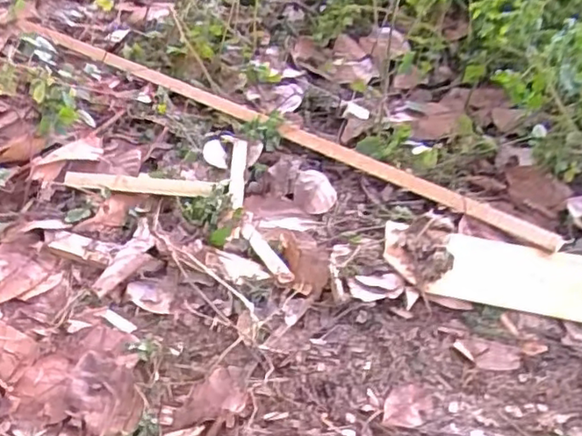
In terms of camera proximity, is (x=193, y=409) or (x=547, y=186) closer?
(x=193, y=409)

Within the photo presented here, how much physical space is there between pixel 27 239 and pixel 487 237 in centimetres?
58.4

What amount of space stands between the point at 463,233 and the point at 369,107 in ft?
1.140

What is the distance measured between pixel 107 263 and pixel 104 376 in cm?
17.5

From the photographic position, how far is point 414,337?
68.4cm

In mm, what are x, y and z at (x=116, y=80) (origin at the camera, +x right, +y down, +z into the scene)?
(-308, -243, 1071)

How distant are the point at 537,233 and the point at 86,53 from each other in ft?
2.722

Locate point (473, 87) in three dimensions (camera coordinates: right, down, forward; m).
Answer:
(0.323, -0.232, 1.108)

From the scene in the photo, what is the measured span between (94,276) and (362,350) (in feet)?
1.077

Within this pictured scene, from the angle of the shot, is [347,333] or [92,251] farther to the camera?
[92,251]

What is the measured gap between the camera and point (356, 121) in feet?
3.391

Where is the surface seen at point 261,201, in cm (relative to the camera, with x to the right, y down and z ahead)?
(-4.1, -2.3, 84.2)

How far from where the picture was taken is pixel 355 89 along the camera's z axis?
114.6 centimetres

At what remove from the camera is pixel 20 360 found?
2.049 feet

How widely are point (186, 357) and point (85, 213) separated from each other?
0.891 feet

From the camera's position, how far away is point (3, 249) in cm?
73.1

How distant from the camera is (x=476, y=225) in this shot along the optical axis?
0.817 meters

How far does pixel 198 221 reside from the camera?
776 millimetres

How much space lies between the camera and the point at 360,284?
713 millimetres

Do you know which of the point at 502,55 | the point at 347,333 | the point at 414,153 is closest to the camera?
the point at 347,333

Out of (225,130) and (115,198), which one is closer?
(115,198)

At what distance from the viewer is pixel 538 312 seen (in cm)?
72.4

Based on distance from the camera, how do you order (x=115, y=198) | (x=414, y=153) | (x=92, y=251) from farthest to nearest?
(x=414, y=153)
(x=115, y=198)
(x=92, y=251)
